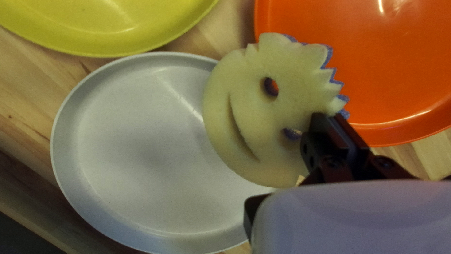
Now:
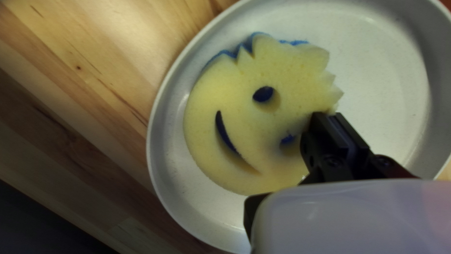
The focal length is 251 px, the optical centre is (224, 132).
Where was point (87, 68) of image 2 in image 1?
[15, 117]
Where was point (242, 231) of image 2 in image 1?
[157, 234]
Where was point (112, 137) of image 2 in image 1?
[40, 161]
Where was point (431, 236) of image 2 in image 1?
on the gripper
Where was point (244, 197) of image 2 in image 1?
[148, 205]
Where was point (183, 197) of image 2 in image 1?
[98, 206]
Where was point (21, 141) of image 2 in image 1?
out of view
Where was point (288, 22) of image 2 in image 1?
[141, 80]
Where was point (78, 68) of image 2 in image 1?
[10, 116]
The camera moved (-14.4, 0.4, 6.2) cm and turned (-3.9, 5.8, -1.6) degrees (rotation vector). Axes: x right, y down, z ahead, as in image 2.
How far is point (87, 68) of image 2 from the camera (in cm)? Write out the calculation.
In image 1: (15, 117)
Lens distortion: small
Without the rotation = (15, 117) rotated by (3.9, -5.8, 1.6) degrees = (-33, 91)
Shift in x = -33 - 87 = -120 px
Pixels from centre = -33 - 224 = -257 px
Depth = (focal length × move right - pixels from centre × move ahead) / shift = (251 × (-14.4) - (-257) × 6.2) / (-120) = (-3614.4 - (-1593.4)) / (-120) = -2021 / (-120) = 16.8 cm
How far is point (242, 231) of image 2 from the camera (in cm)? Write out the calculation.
In image 1: (157, 234)
Lens distortion: small
Without the rotation = (157, 234) rotated by (3.9, -5.8, 1.6) degrees = (128, 215)
Shift in x = 128 - 242 = -114 px
Pixels from centre = 128 - 224 = -96 px
Depth = (focal length × move right - pixels from centre × move ahead) / shift = (251 × (-14.4) - (-96) × 6.2) / (-114) = (-3614.4 - (-595.2)) / (-114) = -3019.2 / (-114) = 26.5 cm
